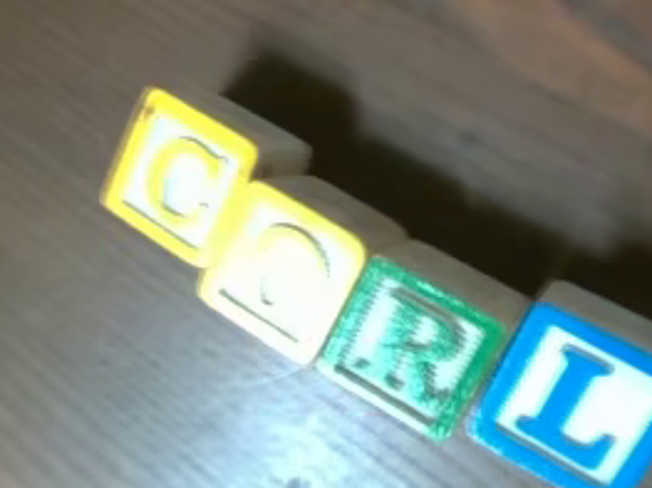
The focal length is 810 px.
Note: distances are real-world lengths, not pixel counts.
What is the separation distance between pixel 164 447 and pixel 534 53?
137mm

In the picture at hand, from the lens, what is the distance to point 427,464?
0.191 metres

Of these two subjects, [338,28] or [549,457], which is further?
[338,28]

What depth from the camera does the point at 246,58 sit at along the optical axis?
19.8 centimetres

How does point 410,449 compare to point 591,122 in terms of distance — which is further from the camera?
point 410,449

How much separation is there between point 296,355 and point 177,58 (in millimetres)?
86

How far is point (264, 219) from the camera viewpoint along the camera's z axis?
0.167m

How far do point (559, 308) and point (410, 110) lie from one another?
5.9 centimetres

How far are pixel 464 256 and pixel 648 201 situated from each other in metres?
0.038

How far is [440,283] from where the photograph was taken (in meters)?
0.156

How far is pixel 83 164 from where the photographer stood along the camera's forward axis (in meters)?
0.219

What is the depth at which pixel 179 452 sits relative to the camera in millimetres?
217

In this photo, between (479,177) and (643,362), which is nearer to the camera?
(643,362)

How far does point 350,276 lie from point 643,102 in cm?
6.8

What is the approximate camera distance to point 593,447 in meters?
0.147

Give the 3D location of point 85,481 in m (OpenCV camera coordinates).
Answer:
(-0.072, 0.071, 0.230)

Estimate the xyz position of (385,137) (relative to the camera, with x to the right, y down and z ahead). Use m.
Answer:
(0.013, -0.024, 0.188)

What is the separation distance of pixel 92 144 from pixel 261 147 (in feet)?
0.222

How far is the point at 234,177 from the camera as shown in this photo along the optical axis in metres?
0.169

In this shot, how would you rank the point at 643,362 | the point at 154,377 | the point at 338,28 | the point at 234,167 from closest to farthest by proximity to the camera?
1. the point at 643,362
2. the point at 234,167
3. the point at 338,28
4. the point at 154,377

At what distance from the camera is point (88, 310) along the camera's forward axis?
22.3cm

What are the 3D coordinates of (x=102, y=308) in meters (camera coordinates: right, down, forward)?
(-0.063, 0.018, 0.221)

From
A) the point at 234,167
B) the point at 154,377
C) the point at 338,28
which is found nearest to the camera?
the point at 234,167
